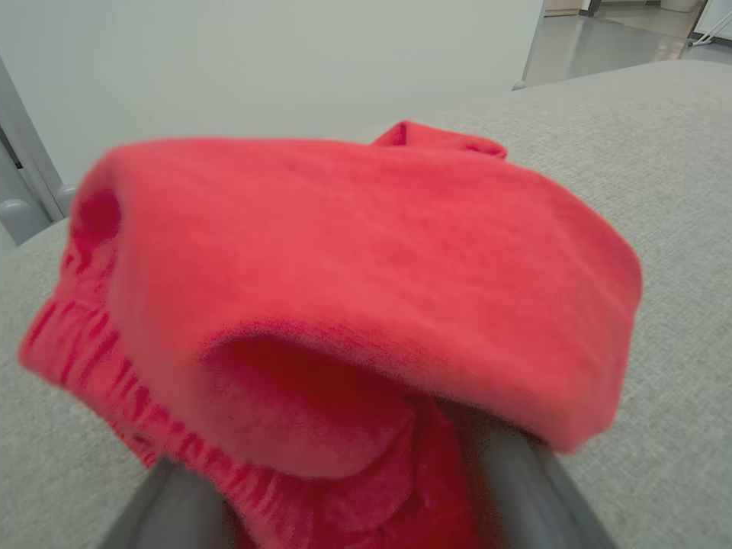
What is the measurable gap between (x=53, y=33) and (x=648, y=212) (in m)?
0.579

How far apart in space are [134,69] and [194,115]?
89 mm

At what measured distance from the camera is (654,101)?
1.242ft

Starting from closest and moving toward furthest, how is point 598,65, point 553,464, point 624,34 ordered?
1. point 553,464
2. point 598,65
3. point 624,34

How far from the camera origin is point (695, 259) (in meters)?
0.198

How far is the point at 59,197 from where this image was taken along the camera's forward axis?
1.504ft

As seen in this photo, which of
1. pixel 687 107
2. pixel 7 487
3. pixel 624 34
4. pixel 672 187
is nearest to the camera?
pixel 7 487

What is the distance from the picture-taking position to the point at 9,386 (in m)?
0.147

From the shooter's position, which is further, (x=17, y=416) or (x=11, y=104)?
(x=11, y=104)

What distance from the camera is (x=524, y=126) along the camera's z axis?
0.325m

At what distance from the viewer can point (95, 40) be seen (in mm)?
400

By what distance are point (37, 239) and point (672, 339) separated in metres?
0.350

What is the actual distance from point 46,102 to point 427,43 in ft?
1.942

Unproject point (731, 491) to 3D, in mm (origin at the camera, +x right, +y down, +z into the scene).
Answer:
(115, 68, 118)

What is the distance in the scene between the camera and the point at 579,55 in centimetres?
227.3

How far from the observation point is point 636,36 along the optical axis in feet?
8.817

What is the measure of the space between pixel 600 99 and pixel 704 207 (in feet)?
0.650

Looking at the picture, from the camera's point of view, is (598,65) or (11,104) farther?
(598,65)

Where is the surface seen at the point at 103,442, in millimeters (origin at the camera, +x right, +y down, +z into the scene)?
(-94, 60, 125)

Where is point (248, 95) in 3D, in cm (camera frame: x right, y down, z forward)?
(-17.4, -26.5, 53.9)

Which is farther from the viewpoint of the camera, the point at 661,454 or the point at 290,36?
the point at 290,36

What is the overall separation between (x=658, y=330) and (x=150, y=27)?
565mm

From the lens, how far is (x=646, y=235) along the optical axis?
210 mm
